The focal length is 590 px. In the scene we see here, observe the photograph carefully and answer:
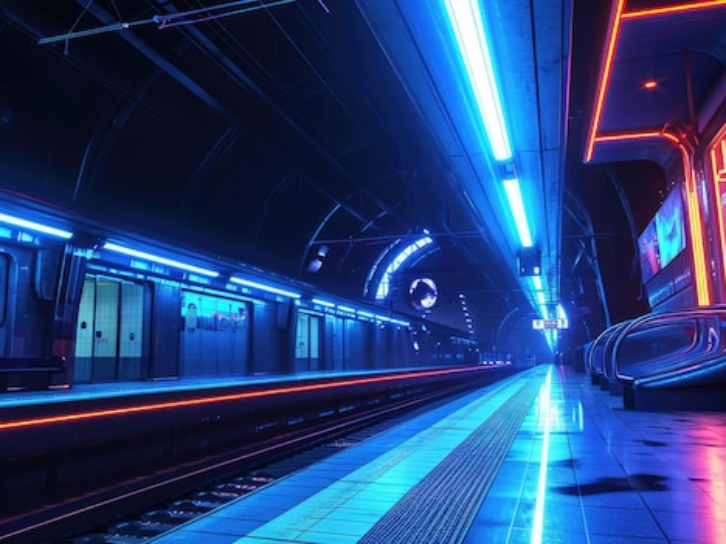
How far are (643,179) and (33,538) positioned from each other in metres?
20.4

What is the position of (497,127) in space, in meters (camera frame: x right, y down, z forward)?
(1.84, -1.99, 8.28)

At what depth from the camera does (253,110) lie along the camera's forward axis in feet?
52.7

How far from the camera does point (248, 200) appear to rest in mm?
20306

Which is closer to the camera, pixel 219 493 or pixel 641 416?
pixel 219 493

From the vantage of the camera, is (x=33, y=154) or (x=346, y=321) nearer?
(x=33, y=154)

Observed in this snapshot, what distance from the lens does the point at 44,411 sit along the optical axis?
6316 mm

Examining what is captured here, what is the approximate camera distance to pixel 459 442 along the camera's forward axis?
783cm

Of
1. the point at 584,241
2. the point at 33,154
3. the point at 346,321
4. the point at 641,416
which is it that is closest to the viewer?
the point at 641,416

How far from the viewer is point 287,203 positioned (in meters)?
22.7

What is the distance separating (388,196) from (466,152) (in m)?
17.2

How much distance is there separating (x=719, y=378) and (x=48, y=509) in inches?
399

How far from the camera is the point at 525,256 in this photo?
18263 millimetres

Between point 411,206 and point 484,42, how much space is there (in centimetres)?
1304

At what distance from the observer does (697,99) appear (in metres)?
13.1

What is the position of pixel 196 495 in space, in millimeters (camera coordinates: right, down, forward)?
(-1746, 2337, 6016)

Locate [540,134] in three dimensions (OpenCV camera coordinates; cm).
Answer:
(259, -203, 885)

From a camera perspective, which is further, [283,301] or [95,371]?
[283,301]

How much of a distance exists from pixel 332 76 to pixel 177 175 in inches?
204

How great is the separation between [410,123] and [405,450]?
1167 cm

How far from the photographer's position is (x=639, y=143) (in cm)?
1479

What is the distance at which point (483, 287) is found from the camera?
43683 mm

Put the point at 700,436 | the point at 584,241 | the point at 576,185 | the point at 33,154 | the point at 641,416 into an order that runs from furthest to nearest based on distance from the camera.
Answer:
the point at 584,241 → the point at 576,185 → the point at 33,154 → the point at 641,416 → the point at 700,436
